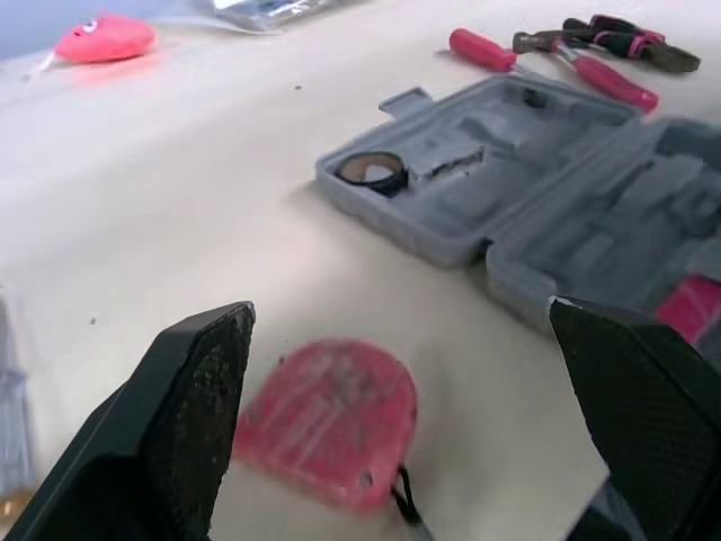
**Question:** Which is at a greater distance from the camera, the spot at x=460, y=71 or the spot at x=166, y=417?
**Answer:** The spot at x=460, y=71

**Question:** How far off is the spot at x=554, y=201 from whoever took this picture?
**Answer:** 23.1 centimetres

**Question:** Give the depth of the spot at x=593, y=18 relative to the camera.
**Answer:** 45.6 centimetres

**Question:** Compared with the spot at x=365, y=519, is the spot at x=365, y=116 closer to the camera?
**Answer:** Nope

